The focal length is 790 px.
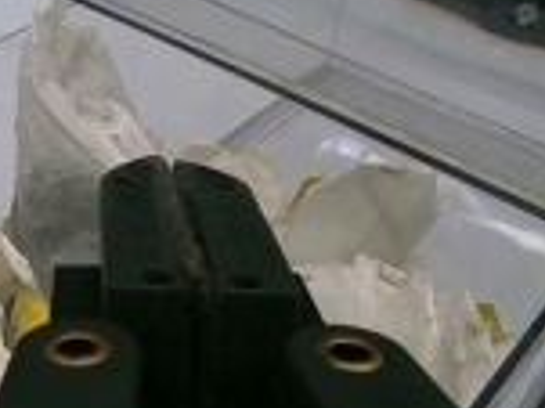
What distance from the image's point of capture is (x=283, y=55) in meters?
0.196

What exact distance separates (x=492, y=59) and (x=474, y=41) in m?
0.011

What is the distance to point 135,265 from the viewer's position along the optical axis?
8.4 cm

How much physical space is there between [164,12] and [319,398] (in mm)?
154

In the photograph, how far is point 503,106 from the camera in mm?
378

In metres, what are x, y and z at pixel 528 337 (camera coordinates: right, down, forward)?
(0.042, 0.023, 0.145)

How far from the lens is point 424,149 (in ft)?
0.559

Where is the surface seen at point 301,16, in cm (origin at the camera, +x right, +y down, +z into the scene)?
(1.1, -8.2, 35.0)

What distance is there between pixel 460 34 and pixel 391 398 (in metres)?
0.317

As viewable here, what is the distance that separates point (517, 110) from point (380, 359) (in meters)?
0.319

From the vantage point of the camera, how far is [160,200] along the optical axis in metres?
0.102

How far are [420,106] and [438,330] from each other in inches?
1.98

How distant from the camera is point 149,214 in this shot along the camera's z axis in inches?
3.80

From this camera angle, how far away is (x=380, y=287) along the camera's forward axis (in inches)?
7.57

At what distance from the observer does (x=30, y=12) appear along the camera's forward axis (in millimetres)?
418

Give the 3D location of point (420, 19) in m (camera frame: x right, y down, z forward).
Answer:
(0.063, -0.082, 0.369)

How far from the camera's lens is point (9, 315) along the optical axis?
20.4 cm
